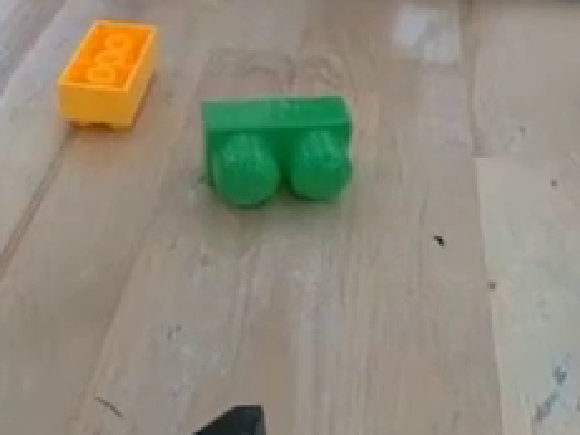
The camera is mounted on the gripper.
Q: If the green block at pixel (277, 137) is towed to the left on screen, is it being pulled toward the orange block at pixel (104, 79)? Return JSON.
A: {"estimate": "yes"}
Q: In a mirror-image copy of this picture, where would the green block at pixel (277, 137) be relative to the orange block at pixel (104, 79): right or left? Return JSON.
A: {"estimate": "left"}
